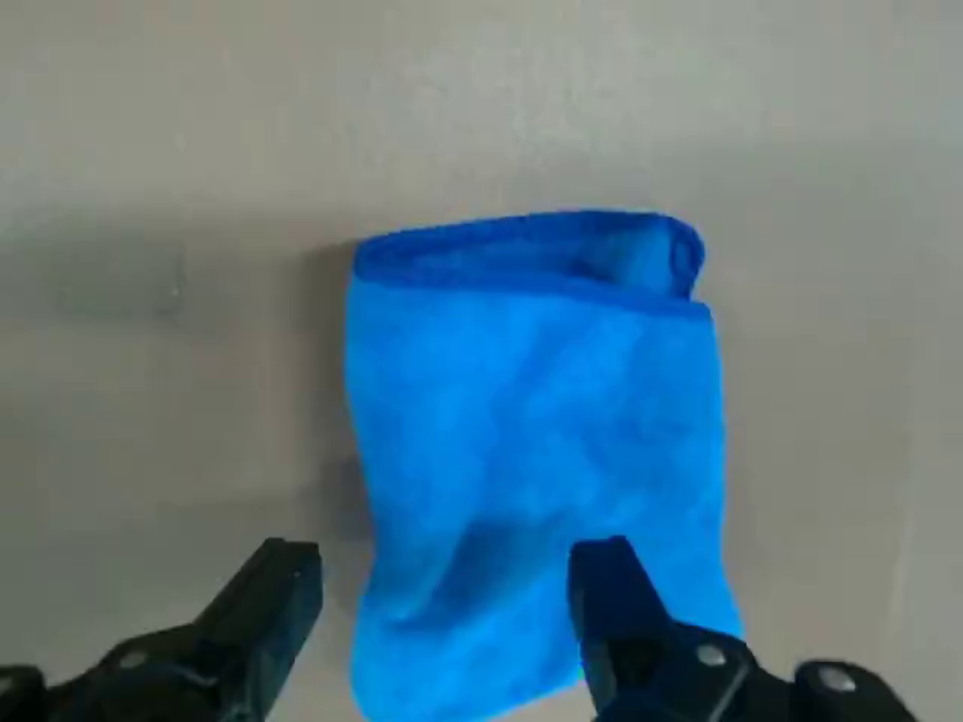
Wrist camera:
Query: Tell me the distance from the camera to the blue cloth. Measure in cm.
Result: Around 14.9 centimetres
